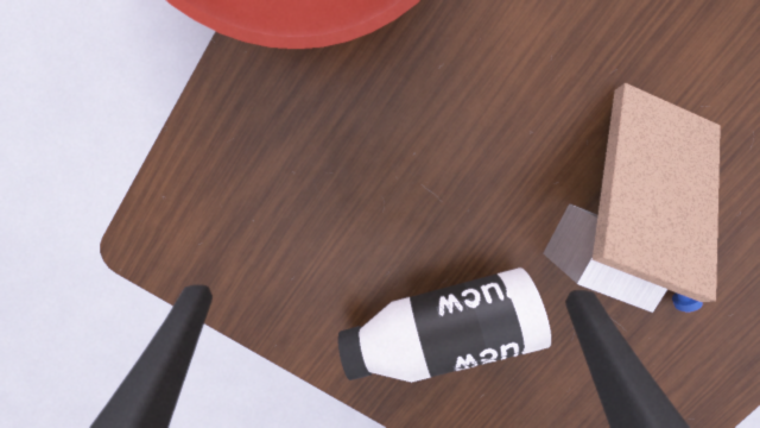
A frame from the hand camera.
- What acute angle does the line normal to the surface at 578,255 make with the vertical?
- 90 degrees
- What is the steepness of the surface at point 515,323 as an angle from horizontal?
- 17 degrees
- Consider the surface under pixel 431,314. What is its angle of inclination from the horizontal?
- 57 degrees
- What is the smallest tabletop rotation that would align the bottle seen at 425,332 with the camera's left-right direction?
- 16 degrees
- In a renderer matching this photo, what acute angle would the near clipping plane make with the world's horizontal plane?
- 15 degrees
